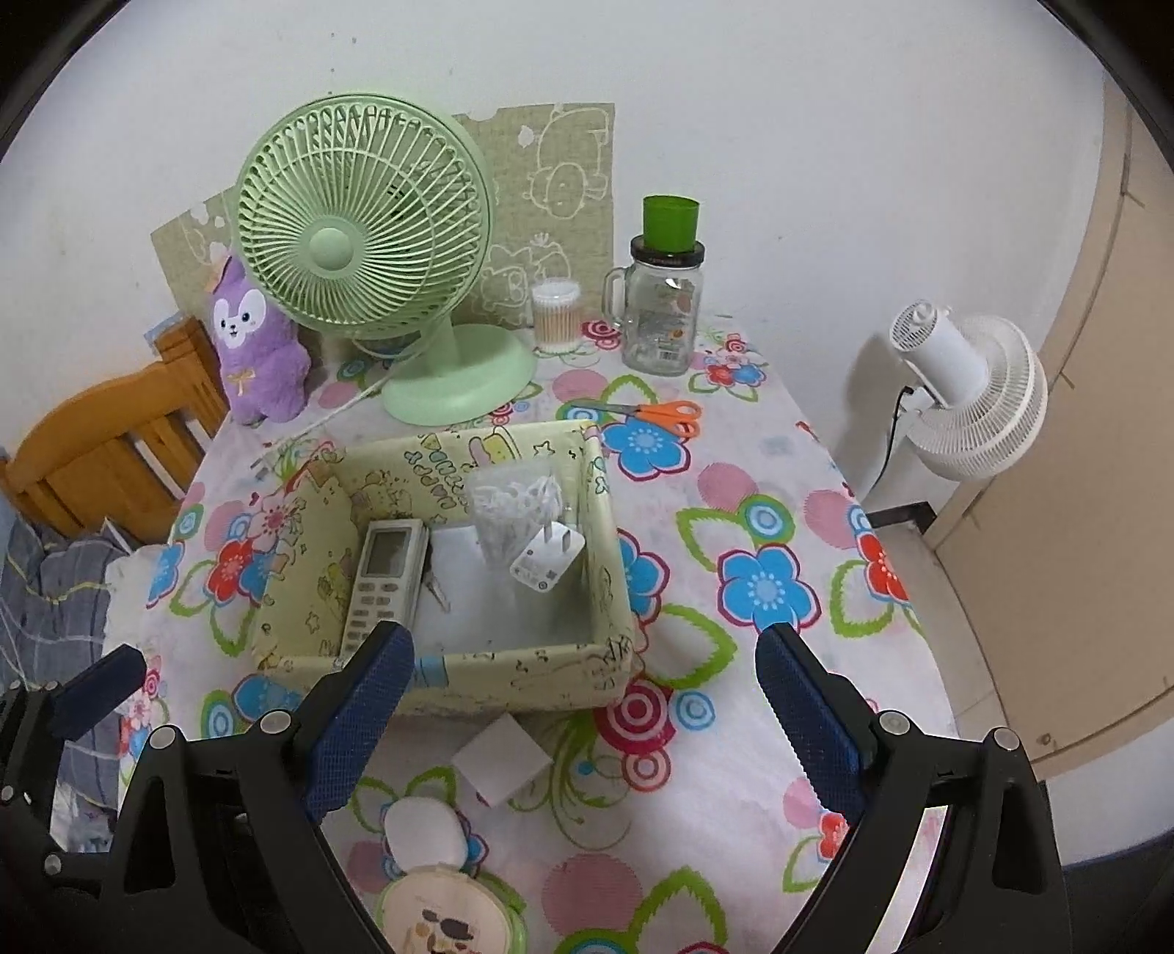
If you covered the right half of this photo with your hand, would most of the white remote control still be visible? yes
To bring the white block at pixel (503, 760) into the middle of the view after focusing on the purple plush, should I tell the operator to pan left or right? right
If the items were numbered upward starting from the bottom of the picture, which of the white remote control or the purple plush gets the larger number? the purple plush
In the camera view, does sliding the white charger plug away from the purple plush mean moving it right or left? right
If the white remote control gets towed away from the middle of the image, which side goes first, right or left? left
